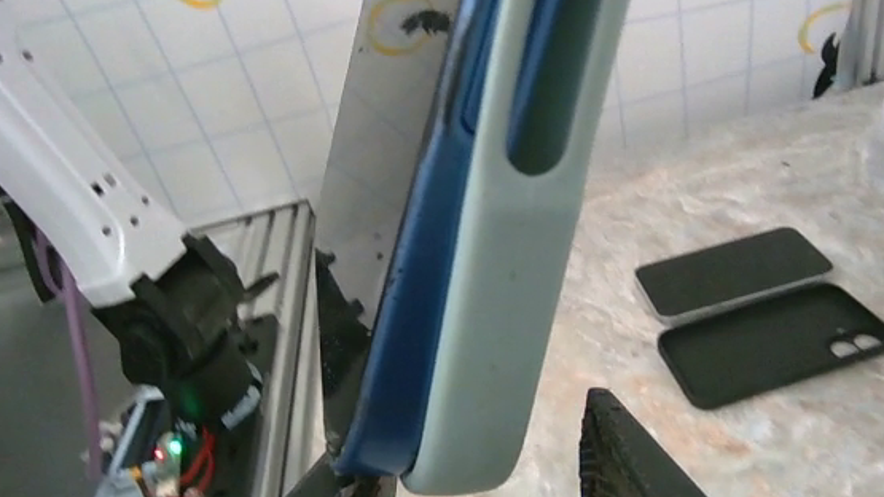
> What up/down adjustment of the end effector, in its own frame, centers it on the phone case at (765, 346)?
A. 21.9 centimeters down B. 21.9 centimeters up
A
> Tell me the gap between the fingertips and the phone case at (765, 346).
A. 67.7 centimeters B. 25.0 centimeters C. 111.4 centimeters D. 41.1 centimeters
D
